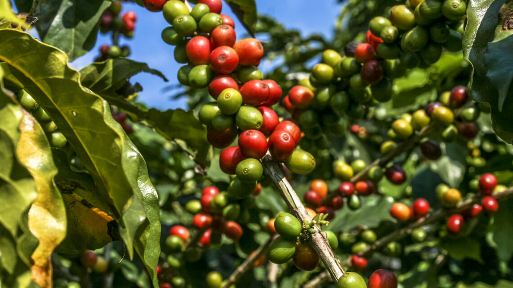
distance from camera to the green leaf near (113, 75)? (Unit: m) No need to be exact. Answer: About 0.41 m.
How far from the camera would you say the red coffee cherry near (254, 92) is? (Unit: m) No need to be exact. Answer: About 0.34 m.
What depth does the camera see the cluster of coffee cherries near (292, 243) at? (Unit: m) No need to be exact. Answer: About 0.32 m.
